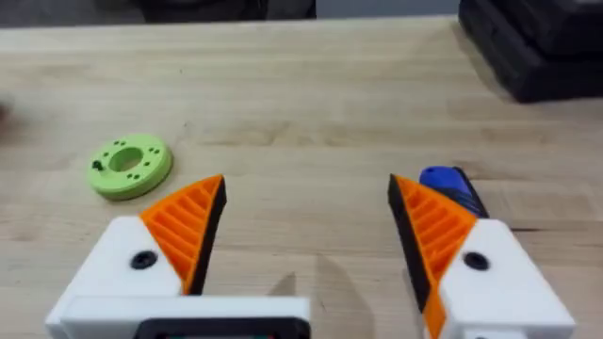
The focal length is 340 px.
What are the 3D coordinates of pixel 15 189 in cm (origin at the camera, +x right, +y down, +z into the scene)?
(-33.6, 2.9, 39.8)

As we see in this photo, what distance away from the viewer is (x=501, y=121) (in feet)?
1.359

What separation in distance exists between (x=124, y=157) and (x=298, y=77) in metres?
0.253

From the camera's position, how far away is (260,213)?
1.160ft

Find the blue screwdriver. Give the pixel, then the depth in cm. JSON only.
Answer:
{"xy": [449, 184], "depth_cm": 31.8}

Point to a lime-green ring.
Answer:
(130,167)

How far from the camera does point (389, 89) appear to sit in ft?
1.535

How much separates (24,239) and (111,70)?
12.04 inches

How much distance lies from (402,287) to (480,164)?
170mm

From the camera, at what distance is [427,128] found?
0.415 m

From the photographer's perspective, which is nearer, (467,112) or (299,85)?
(467,112)

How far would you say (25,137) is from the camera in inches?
17.99

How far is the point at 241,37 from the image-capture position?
23.31 inches

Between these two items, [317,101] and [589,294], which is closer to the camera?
[589,294]

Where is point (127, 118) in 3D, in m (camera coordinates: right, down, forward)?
(-0.242, -0.064, 0.468)

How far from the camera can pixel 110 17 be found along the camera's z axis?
2.775 metres

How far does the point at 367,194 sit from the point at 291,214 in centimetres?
8.2

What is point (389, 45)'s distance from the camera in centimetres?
54.0
